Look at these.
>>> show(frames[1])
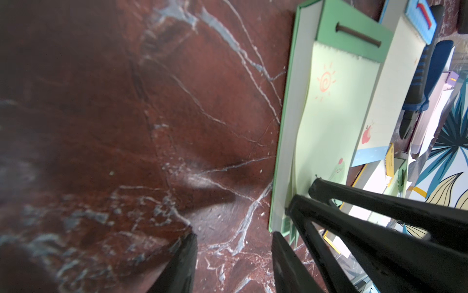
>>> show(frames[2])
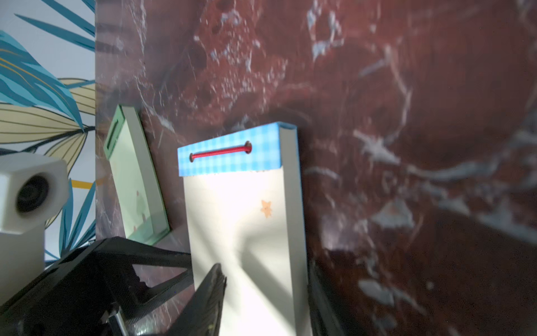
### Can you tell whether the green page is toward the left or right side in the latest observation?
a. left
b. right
a. left

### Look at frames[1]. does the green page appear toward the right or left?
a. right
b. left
a. right

